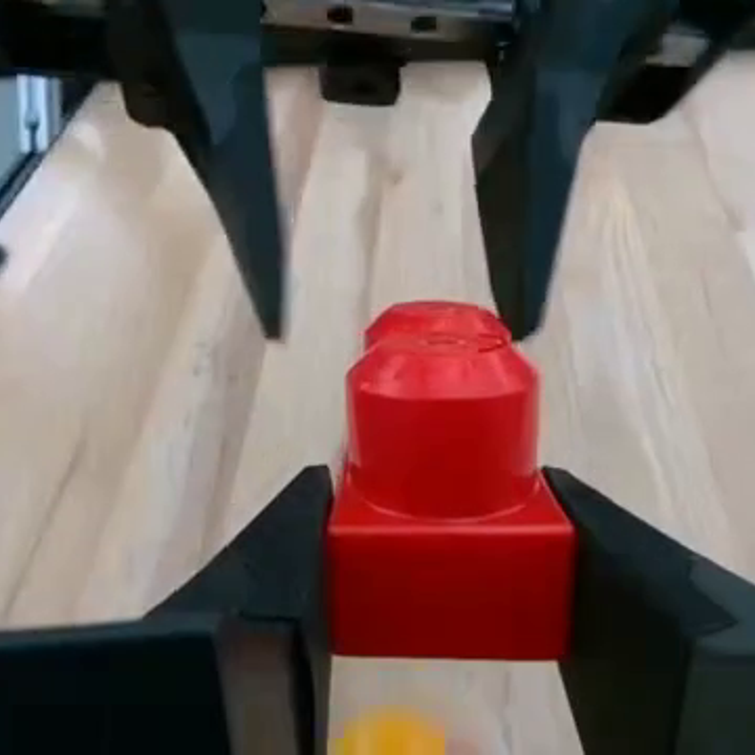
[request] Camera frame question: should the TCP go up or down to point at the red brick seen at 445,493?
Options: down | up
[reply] up
